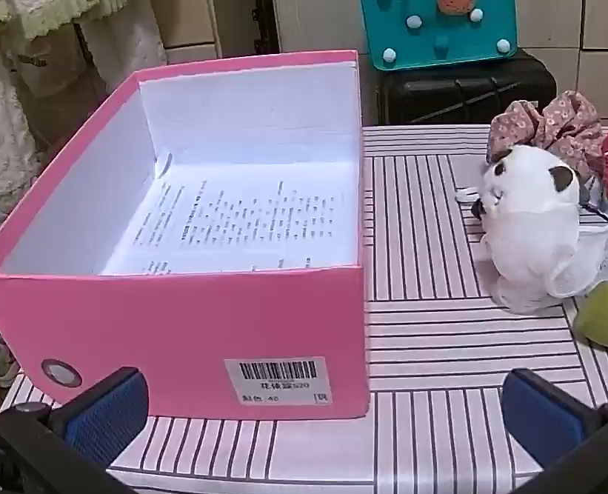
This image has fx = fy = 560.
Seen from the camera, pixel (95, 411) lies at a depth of eleven centimetres.
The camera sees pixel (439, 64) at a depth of ninety-eight centimetres.
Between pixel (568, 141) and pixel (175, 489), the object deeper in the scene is pixel (568, 141).
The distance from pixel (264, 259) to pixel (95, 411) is twenty-nine centimetres.
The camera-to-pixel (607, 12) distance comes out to one hundred three centimetres.
